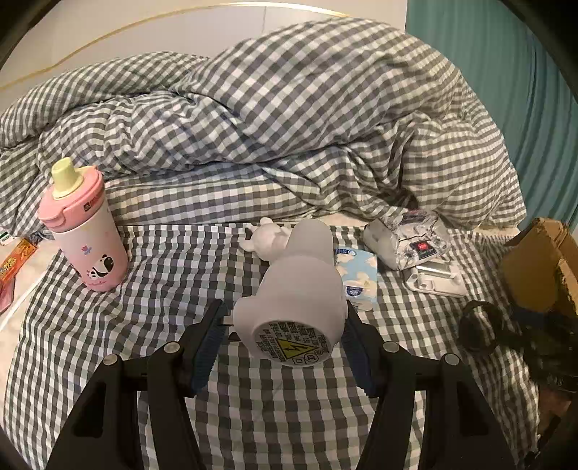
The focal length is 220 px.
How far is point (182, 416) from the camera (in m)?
0.043
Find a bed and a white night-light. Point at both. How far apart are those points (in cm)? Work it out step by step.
Bed: pixel (151, 325), depth ≈ 19.3 cm
White night-light: pixel (300, 289), depth ≈ 8.7 cm
Offset across the image ≈ 15.5 cm
Depth offset = 19.3 - 8.7 = 10.6 cm
Total distance = √(offset across the image² + depth offset²) = √(15.5² + 10.6²) = 18.8 cm
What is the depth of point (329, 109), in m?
0.218
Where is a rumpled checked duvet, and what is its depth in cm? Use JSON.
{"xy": [289, 126], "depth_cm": 22.3}
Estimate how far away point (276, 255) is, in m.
0.242
